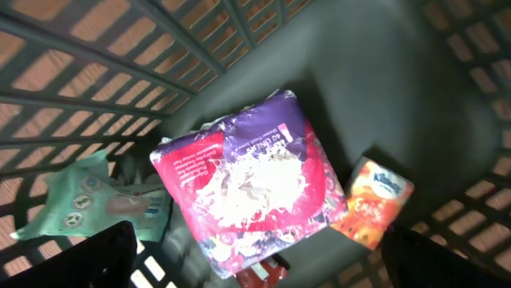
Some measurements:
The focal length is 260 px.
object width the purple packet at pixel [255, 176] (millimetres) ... 126
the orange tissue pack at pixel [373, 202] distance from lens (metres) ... 0.237
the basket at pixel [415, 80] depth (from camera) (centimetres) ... 24.4
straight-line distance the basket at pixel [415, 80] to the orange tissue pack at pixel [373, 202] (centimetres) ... 12.3
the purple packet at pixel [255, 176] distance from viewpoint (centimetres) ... 20.9
